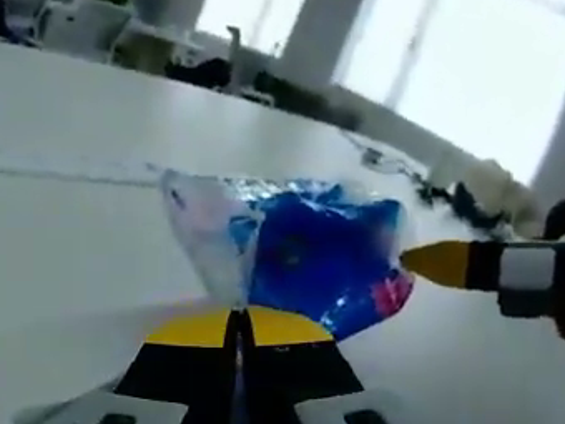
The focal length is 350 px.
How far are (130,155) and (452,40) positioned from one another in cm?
238.3

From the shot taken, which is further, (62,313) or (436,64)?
(436,64)

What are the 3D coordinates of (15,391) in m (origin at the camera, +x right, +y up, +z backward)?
(-0.109, -0.085, -0.106)

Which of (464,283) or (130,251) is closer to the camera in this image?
(464,283)

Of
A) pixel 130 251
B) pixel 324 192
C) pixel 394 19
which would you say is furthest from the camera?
pixel 394 19

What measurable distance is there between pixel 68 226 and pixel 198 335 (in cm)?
18.2

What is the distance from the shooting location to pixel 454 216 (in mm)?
875

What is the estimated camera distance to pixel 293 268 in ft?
0.559

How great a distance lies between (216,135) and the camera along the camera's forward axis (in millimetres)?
575

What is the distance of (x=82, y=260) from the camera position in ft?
0.654

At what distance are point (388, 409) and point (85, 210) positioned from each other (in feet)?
0.833

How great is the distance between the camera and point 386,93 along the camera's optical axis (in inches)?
93.53

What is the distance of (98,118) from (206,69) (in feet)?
6.729

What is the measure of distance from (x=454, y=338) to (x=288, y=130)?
66.9cm

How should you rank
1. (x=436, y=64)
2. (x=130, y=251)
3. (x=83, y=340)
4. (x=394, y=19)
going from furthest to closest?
(x=394, y=19) → (x=436, y=64) → (x=130, y=251) → (x=83, y=340)

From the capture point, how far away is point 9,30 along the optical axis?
4.200 feet

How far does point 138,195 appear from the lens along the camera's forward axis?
0.301 metres

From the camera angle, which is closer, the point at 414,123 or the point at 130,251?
the point at 130,251

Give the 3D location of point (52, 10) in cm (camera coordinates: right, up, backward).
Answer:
(-160.4, 139.1, -179.2)

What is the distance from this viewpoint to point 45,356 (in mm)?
131

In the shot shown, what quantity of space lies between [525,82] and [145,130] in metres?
2.223

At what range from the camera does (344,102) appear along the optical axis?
257.7 cm

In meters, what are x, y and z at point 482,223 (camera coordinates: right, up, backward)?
(0.588, -0.054, -0.914)
